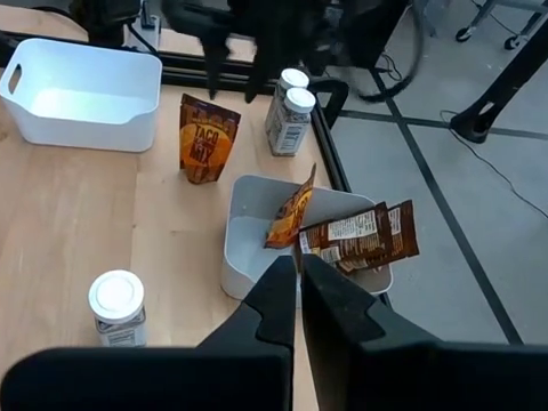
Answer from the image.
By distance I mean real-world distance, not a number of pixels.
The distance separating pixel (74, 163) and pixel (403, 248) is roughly 0.44 metres.
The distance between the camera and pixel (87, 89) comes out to 0.57 metres.
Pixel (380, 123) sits 2.21 metres from the camera.
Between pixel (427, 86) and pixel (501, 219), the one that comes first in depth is pixel (501, 219).
